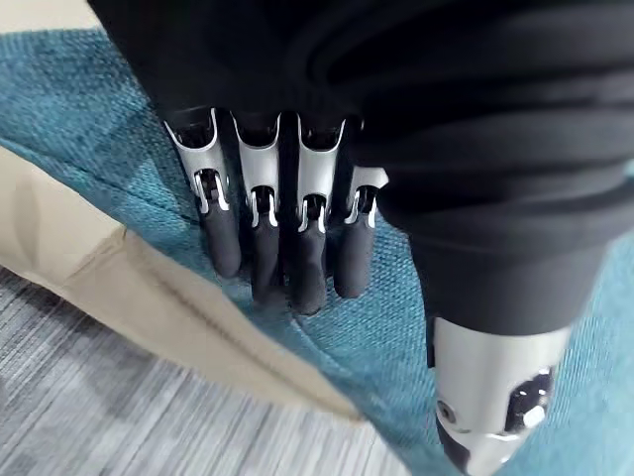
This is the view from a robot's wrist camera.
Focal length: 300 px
> What's the range from the camera to the blue cushion at (89,118)? Tell me briefly.
The depth of the blue cushion at (89,118) is 4.2 in.
> how far away is the blue cushion at (89,118) from the spot at pixel (279,150)
Use a full sentence.
Going straight from the spot at pixel (279,150) to the blue cushion at (89,118) covers 2.7 in.
> Guess how far the spot at pixel (279,150) is from the lens. Use a full sentence.
The camera sees the spot at pixel (279,150) at a depth of 4.1 in.
> What's the depth of the spot at pixel (333,201) in this frame? Use a full sentence.
In this image, the depth of the spot at pixel (333,201) is roughly 4.5 in.
> Give the depth of the spot at pixel (441,385) relative to the camera. Use a full sentence.
The spot at pixel (441,385) appears at a camera distance of 3.2 in.
> How far off is the spot at pixel (133,93) from whoever took this picture? Use a full sentence.
The photo places the spot at pixel (133,93) at a depth of 4.2 in.
